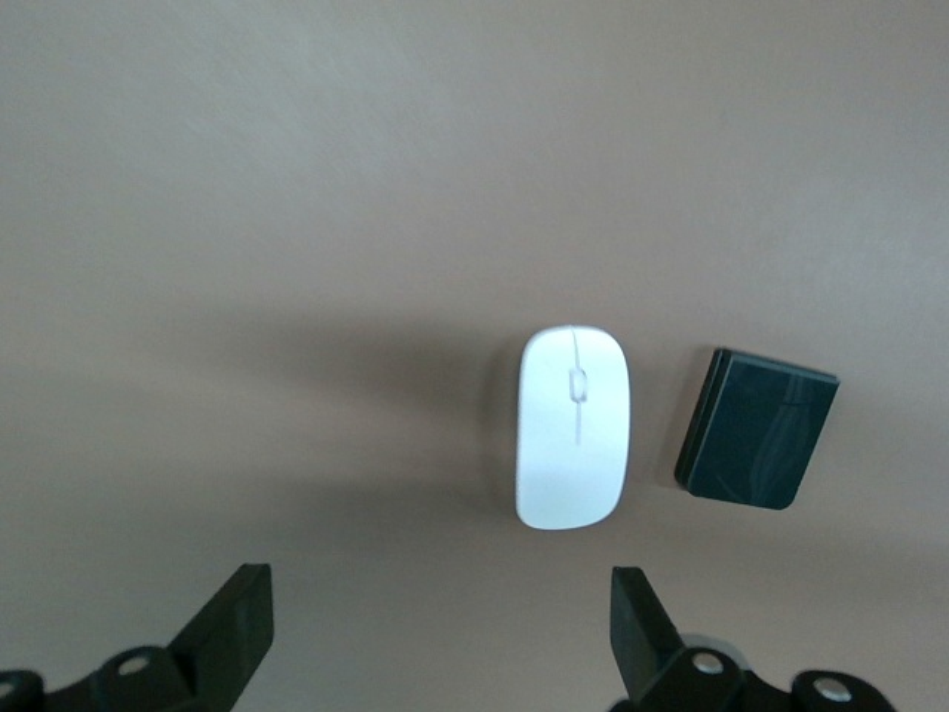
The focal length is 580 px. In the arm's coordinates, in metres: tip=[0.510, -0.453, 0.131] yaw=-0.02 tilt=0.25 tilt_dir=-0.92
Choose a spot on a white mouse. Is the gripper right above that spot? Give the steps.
White mouse: pixel (574, 374)
Where the gripper would land: (414, 402)
Gap right in the image ≈ 0.082 m
Gap up in the image ≈ 0.016 m
Image right, in the arm's axes = (cos(yaw), sin(yaw)) = (cos(-0.02), sin(-0.02)) = (1.000, -0.020)
Image up, in the arm's axes = (-sin(yaw), cos(yaw)) = (0.020, 1.000)
Move = gap right × image right + gap up × image up = 0.082 × (1.000, -0.020) + 0.016 × (0.020, 1.000) = (0.082, 0.014) m
Goal = tip + move = (0.510, -0.453) + (0.082, 0.014) = (0.592, -0.439) m
Length of the move = √(0.082² + 0.014²) = 0.083 m
Lined up (within 0.02 m)? 0.083 ≥ 0.02, so no
